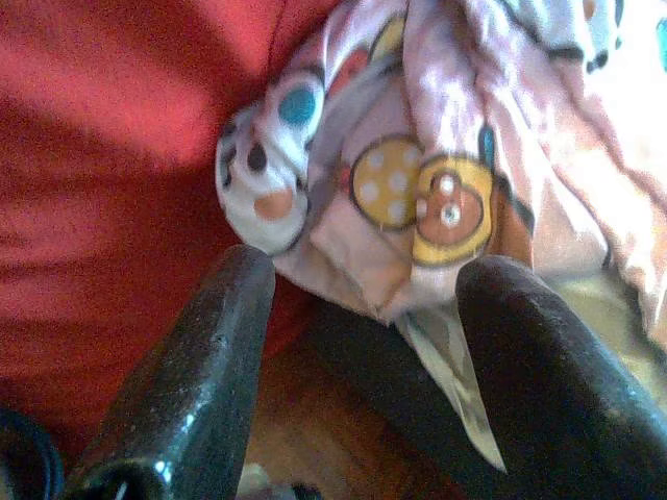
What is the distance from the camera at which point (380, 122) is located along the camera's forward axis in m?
0.29

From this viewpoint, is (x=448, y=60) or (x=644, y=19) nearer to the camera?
(x=448, y=60)

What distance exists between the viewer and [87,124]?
7.74 inches

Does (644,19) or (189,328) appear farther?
(644,19)

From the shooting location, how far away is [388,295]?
0.29 metres

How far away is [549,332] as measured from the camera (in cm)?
6.8

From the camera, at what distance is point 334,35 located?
0.912ft

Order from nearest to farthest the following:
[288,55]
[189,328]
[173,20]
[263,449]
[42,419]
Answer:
[189,328] → [173,20] → [288,55] → [42,419] → [263,449]

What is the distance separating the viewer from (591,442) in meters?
0.06

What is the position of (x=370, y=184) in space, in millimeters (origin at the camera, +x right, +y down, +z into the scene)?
(25, -45, 287)

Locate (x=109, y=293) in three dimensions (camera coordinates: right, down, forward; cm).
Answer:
(-16.8, 3.3, 31.6)

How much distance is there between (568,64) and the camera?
0.29 metres

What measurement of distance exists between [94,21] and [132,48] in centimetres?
2.2

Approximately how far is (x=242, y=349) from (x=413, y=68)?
27.2cm

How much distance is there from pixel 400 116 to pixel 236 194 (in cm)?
12.3

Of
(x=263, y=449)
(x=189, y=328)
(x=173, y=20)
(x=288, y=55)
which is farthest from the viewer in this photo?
(x=263, y=449)

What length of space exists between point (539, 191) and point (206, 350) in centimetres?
25.5

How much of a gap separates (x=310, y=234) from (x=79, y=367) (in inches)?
9.19

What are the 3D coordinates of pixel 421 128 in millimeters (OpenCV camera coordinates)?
(58, -80, 274)

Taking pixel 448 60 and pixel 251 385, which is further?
pixel 448 60

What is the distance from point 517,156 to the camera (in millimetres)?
264

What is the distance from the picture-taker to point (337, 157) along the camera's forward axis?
0.983 ft

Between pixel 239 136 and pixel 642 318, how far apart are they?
304 millimetres
